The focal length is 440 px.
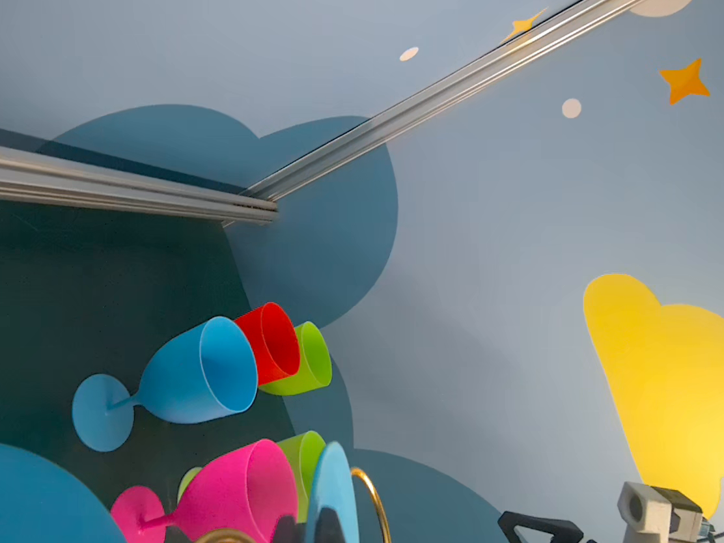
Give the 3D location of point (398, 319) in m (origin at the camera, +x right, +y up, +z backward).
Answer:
(0.057, -0.081, -0.775)

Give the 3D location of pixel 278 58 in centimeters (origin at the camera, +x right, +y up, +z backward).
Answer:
(-8.7, 19.8, -43.7)

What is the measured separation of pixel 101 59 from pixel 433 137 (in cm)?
52.5

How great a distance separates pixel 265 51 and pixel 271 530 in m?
0.416

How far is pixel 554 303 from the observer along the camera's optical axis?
71.9 cm

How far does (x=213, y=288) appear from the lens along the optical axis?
0.665m

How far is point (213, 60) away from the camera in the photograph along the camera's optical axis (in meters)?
0.390

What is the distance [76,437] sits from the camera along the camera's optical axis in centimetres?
37.4

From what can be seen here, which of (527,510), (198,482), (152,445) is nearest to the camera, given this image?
(198,482)

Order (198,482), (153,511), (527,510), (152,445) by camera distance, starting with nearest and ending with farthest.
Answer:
(198,482) → (153,511) → (152,445) → (527,510)

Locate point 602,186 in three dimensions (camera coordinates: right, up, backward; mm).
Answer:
(340, 112, -694)

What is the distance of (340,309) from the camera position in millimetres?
797

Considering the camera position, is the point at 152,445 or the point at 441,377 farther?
the point at 441,377

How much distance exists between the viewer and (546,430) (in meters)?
0.735

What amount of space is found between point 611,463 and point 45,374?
2.535 feet

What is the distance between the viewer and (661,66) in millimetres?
668

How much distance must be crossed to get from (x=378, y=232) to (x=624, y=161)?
14.25 inches

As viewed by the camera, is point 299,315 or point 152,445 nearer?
point 152,445

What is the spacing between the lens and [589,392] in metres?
0.717

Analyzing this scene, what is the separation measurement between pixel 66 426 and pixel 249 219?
445mm

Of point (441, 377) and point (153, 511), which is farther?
point (441, 377)

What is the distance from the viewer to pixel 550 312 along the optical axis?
72.1 centimetres

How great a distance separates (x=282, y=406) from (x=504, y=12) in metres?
0.629
